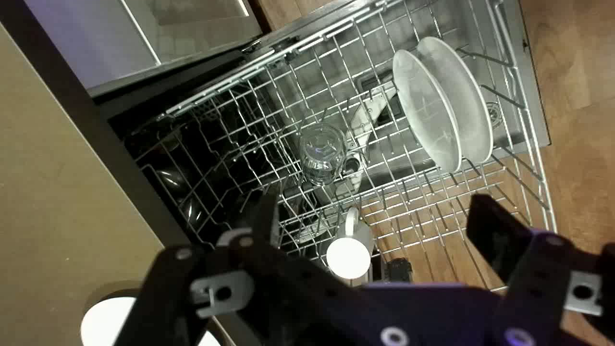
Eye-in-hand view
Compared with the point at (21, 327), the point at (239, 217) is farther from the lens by 18.3 centimetres.
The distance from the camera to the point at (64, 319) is 47.5 centimetres.
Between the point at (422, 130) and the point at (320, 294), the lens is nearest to the point at (320, 294).
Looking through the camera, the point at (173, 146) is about 62.9 centimetres away.
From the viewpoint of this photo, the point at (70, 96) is 35.5 centimetres away.
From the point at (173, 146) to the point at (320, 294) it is 60.3 centimetres.
